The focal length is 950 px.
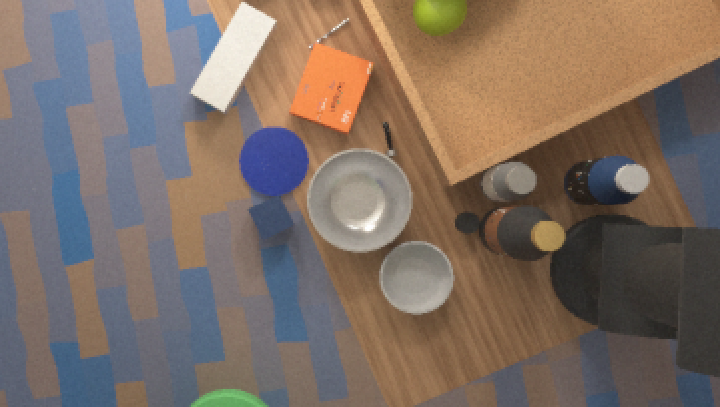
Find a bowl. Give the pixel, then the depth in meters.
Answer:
[415,278], 1.198 meters

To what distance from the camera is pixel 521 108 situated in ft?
3.962

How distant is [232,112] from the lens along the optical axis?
3.913 feet

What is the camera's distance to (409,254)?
47.05 inches

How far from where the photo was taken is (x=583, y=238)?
1178mm

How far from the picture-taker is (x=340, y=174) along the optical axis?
1.189 meters

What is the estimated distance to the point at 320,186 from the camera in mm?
1176

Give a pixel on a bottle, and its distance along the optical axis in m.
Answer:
(605, 180), 1.074 m
